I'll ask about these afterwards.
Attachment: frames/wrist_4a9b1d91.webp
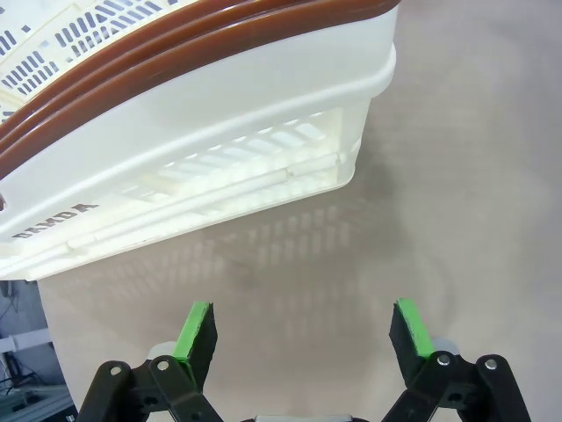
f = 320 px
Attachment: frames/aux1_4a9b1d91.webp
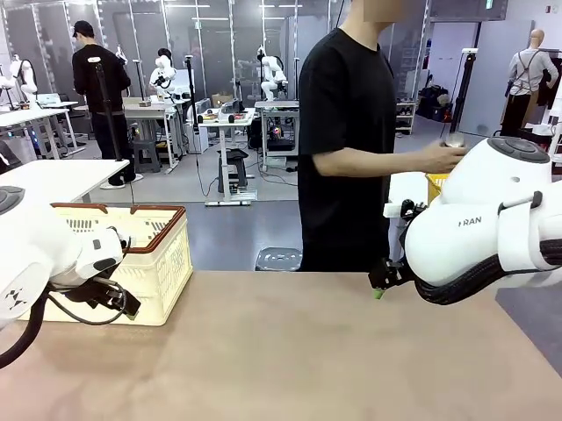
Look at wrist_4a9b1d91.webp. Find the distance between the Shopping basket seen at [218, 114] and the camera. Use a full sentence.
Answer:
In camera coordinates, the Shopping basket seen at [218, 114] has a depth of 8.4 centimeters.
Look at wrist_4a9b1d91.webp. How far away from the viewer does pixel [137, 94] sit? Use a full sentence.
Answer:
The estimated depth of pixel [137, 94] from the camera is 6.5 centimeters.
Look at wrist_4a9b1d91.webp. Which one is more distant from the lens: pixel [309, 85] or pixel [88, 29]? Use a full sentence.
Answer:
Of pixel [309, 85] and pixel [88, 29], the one with the larger depth is pixel [88, 29].
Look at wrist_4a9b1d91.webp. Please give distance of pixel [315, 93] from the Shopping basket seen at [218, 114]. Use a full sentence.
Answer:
A straight line from pixel [315, 93] to the Shopping basket seen at [218, 114] would be 2.8 centimeters long.
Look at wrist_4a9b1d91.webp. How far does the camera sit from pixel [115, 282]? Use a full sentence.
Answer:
Pixel [115, 282] has a depth from the camera of 27.7 centimeters.
